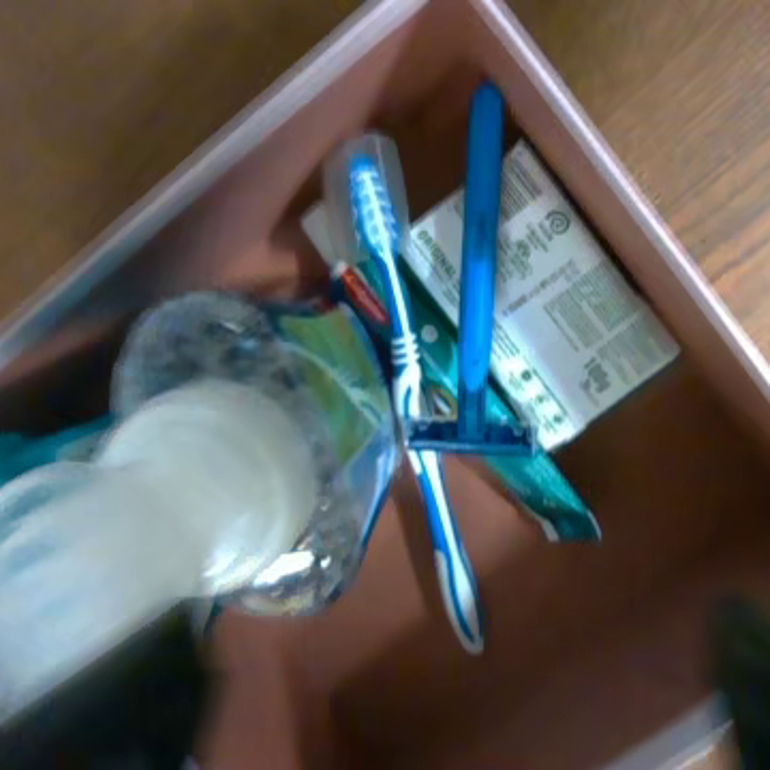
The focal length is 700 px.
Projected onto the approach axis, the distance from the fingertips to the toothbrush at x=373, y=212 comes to 13.8 centimetres.
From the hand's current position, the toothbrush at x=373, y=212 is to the left.
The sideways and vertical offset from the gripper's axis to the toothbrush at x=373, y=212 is 2.8 centimetres to the left and 2.7 centimetres up.
